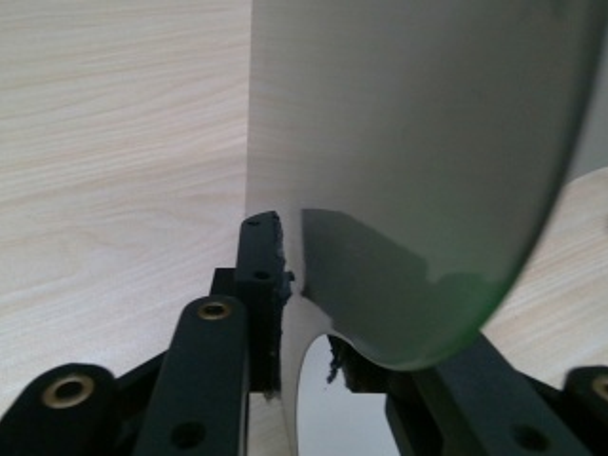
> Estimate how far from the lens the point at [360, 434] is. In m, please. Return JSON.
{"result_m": 0.149}
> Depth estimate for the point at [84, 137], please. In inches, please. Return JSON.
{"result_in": 9.5}
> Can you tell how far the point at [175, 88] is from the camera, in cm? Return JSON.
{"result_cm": 28.8}
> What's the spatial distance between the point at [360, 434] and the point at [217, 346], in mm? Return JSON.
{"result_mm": 105}
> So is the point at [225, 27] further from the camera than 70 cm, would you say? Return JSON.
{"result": false}
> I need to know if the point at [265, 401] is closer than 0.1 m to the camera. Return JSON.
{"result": false}
